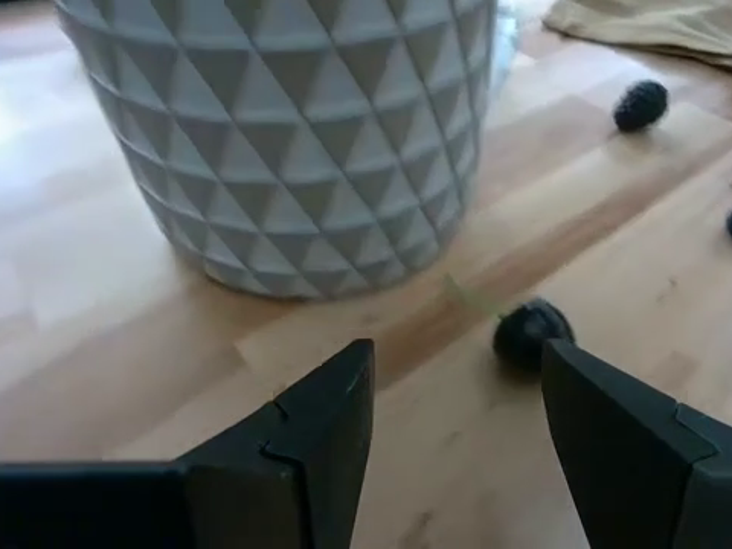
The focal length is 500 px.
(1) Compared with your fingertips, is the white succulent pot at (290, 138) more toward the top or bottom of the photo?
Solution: top
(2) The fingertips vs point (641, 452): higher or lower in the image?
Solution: higher
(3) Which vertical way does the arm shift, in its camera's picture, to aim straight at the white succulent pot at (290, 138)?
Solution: up
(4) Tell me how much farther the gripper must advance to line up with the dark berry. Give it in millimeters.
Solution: 35
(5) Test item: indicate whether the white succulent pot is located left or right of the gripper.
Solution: left
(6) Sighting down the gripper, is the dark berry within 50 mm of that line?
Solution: yep
